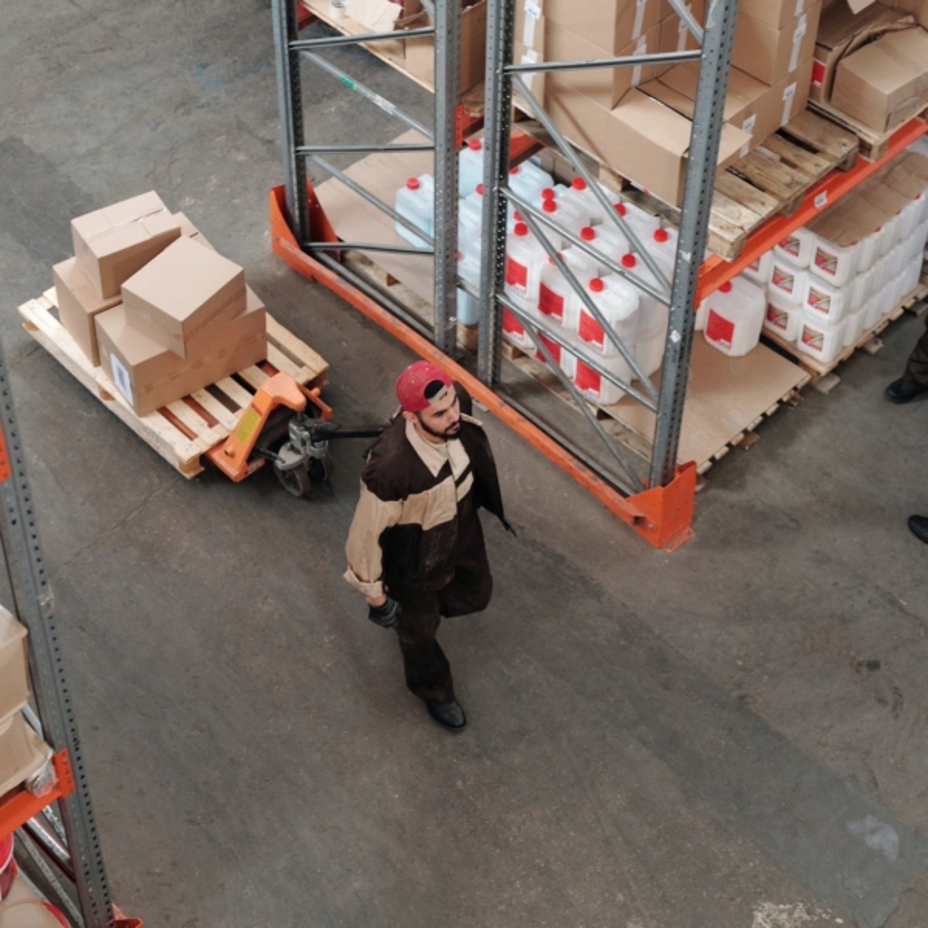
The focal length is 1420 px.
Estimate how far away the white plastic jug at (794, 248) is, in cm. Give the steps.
Opposite edges: (774, 248), (814, 248)
True span ≈ 21.0 cm
Span in the image = 814 - 774 = 40 px
Distance = focal length * true span / span in the image = 1420 * 21.0 / 40 = 745.5 cm
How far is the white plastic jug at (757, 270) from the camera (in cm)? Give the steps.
Opposite edges: (773, 251), (753, 281)
True span ≈ 19.7 cm
Span in the image = sqrt((773 - 753)^2 + (281 - 251)^2) = 36 px
Distance = focal length * true span / span in the image = 1420 * 19.7 / 36 = 777.1 cm
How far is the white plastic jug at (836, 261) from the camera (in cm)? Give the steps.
Opposite edges: (810, 261), (856, 273)
True span ≈ 24.3 cm
Span in the image = sqrt((856 - 810)^2 + (273 - 261)^2) = 48 px
Distance = focal length * true span / span in the image = 1420 * 24.3 / 48 = 718.9 cm
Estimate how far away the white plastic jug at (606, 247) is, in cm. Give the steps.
Opposite edges: (584, 227), (608, 273)
True span ≈ 25.7 cm
Span in the image = sqrt((608 - 584)^2 + (273 - 227)^2) = 52 px
Distance = focal length * true span / span in the image = 1420 * 25.7 / 52 = 701.8 cm
